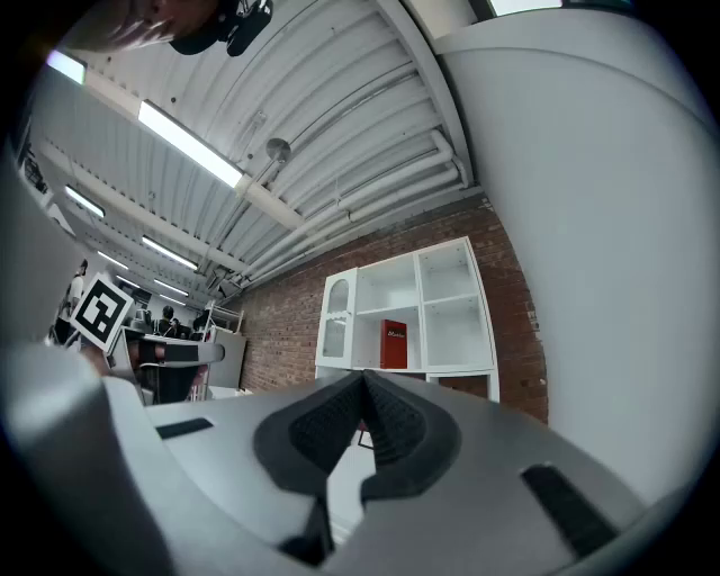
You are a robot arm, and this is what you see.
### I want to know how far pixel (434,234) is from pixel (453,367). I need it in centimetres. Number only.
103

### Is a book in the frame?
Yes.

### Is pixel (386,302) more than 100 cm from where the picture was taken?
Yes.

